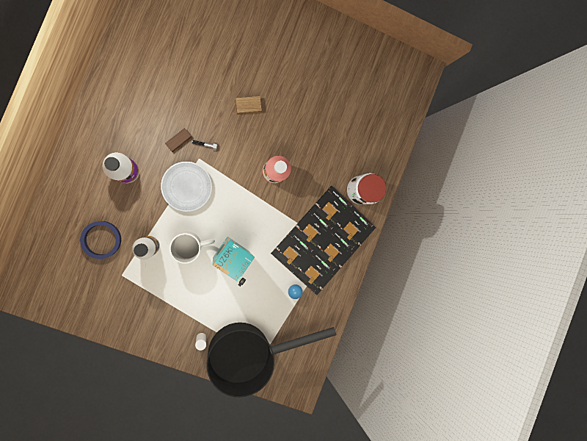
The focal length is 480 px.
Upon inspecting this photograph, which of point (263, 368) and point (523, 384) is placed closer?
point (523, 384)

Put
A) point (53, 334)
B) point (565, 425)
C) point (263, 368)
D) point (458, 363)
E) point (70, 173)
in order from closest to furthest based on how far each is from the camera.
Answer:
point (458, 363) < point (70, 173) < point (263, 368) < point (53, 334) < point (565, 425)

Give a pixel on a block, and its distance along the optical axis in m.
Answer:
(178,140), 1.246 m

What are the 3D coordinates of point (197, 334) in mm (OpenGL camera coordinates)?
(-254, -303, -1281)

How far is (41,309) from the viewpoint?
121.9 cm

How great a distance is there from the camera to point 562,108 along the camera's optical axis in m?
1.093

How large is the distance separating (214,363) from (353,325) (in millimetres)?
688

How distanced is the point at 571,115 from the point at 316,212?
63.7 cm

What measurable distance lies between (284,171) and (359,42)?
460 millimetres

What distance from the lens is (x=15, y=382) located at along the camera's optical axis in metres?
1.830

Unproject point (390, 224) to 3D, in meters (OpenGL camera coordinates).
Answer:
(0.372, -0.015, -1.847)

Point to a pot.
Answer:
(248,357)

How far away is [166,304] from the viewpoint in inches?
49.97

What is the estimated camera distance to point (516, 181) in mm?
1156

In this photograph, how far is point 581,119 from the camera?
1015 mm

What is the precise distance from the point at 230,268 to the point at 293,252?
0.248m

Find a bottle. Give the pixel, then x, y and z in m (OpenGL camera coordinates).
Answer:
(146, 247), at (-0.336, -0.061, -1.103)

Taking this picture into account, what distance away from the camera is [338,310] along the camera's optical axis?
1.346 meters

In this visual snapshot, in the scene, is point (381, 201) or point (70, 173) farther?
point (381, 201)

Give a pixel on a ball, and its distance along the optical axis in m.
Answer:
[295, 292], 1.284 m

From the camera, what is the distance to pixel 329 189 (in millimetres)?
1321
